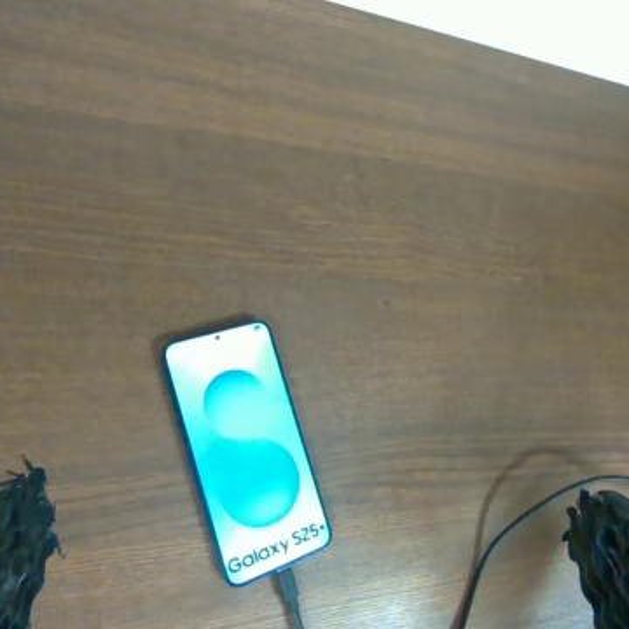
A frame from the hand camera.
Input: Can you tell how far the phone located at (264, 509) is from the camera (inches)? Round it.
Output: It's 14 inches away.
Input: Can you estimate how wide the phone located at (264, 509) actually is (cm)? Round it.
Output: Just about 7 centimeters.
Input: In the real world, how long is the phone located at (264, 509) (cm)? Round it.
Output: 16 centimeters end to end.
